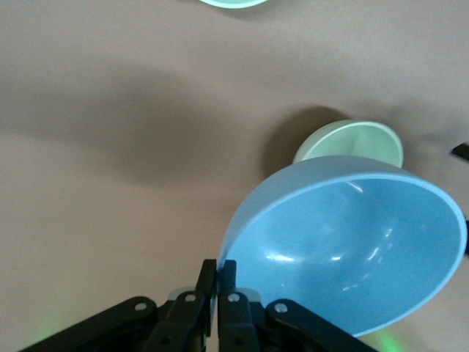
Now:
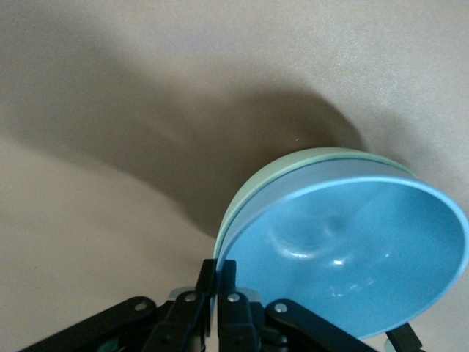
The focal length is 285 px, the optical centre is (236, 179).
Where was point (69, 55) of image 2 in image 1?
[200, 123]
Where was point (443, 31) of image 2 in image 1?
[360, 43]
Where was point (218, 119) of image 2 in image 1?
[272, 125]
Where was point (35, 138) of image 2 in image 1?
[190, 169]
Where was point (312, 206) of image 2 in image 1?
[335, 150]
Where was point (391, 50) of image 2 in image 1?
[340, 61]
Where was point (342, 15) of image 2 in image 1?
[311, 57]
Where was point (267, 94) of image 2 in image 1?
[291, 104]
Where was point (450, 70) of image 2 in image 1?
[373, 57]
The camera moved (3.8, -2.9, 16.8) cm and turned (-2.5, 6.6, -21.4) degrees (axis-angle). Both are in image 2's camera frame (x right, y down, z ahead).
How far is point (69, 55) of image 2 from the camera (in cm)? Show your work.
Match in image 1: (200, 123)
Lens distortion: small
Corrected for the turn = (200, 123) rotated by (2.5, -6.6, 21.4) degrees = (192, 93)
Disparity in x = 192 - 69 = 123 px
Pixels from centre = 192 - 236 = -44 px
Depth = (focal length * move right - pixels from centre * move ahead) / disparity = (285 * 3.8 - (-44) * 16.8) / 123 = (1083 - (-739.2)) / 123 = 1822.2 / 123 = 14.8 cm
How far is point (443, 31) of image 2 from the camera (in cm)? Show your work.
Match in image 1: (360, 43)
Lens distortion: small
Corrected for the turn = (360, 43) rotated by (2.5, -6.6, 21.4) degrees = (366, 82)
Disparity in x = 366 - 443 = -77 px
Pixels from centre = 366 - 236 = 130 px
Depth = (focal length * move right - pixels from centre * move ahead) / disparity = (285 * 3.8 - 130 * 16.8) / (-77) = (1083 - 2184) / (-77) = -1101 / (-77) = 14.3 cm
